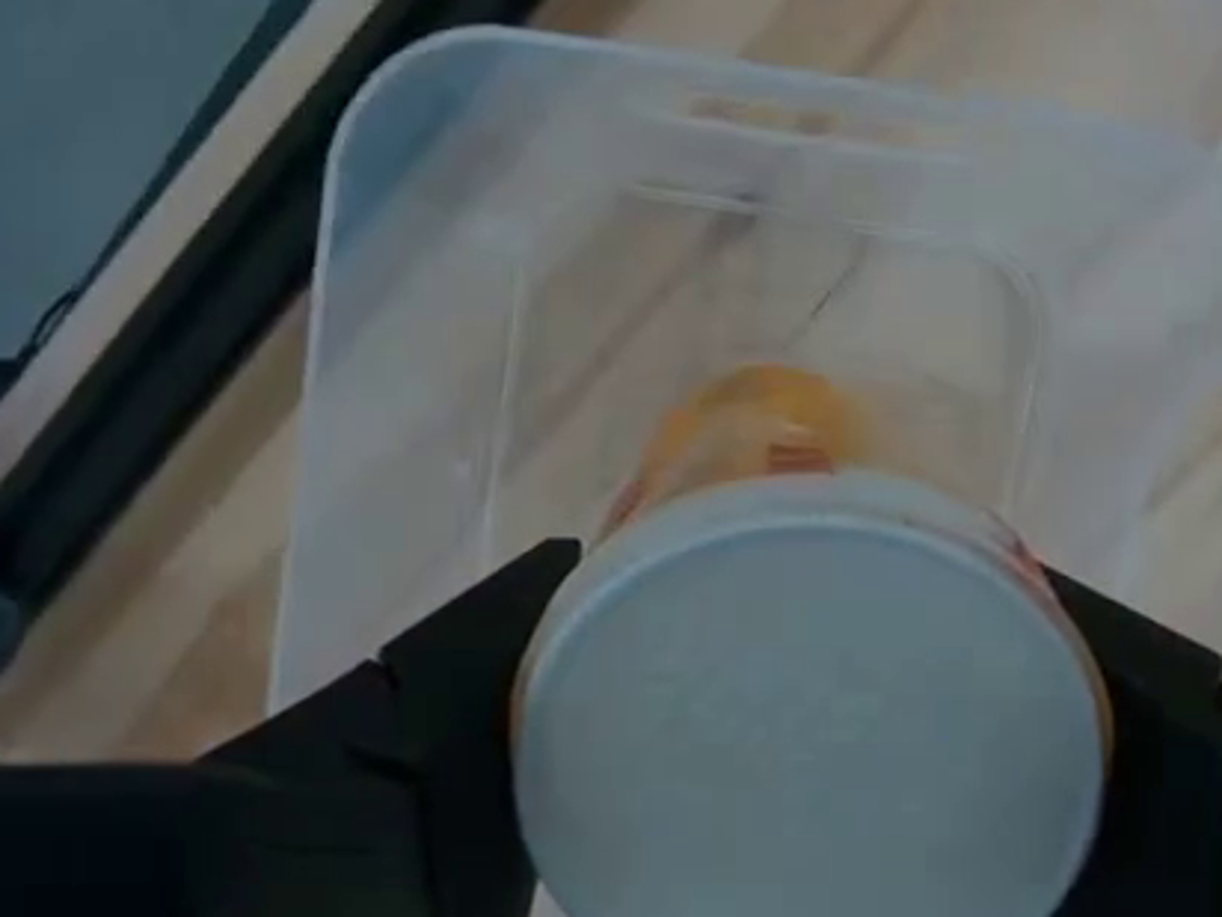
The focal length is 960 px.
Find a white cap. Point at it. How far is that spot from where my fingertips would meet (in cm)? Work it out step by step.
Where the fingertips would meet: pixel (784, 596), depth ≈ 11.0 cm
White cap: pixel (556, 704), depth ≈ 6.7 cm
Forward = object depth − fingertip depth = 6.7 − 11.0 = -4.3 cm
Right of the fingertips ≈ -2.0 cm
Down from the fingertips ≈ 0.0 cm
Distance = √(forward² + right² + down²) = √((-4.3)² + (-2.0)² + 0.0²) = 4.7 cm
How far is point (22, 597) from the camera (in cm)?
22.2
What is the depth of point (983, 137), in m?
0.205
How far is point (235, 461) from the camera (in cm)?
22.7
